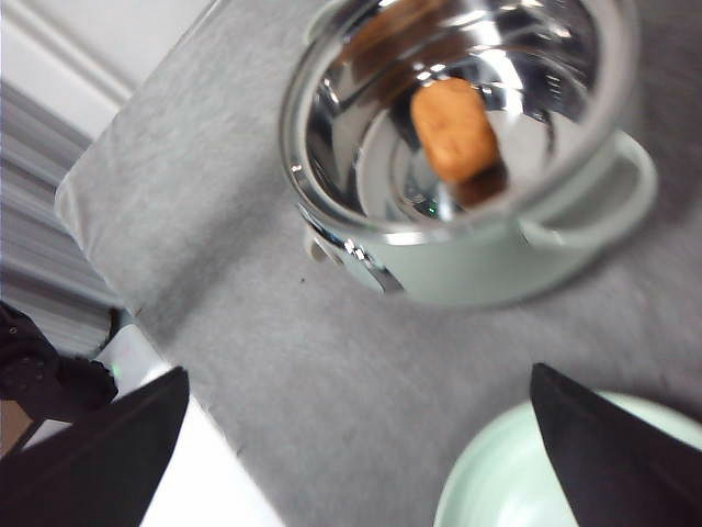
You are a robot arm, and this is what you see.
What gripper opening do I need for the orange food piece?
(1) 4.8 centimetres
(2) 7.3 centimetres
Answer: (1) 4.8 centimetres
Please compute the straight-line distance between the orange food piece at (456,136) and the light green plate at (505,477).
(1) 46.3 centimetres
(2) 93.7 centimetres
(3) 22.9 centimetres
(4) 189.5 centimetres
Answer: (3) 22.9 centimetres
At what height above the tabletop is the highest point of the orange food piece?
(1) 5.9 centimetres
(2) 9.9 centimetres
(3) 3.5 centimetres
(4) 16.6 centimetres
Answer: (2) 9.9 centimetres
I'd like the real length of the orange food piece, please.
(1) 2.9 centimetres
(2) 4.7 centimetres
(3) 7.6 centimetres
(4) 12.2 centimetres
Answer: (3) 7.6 centimetres
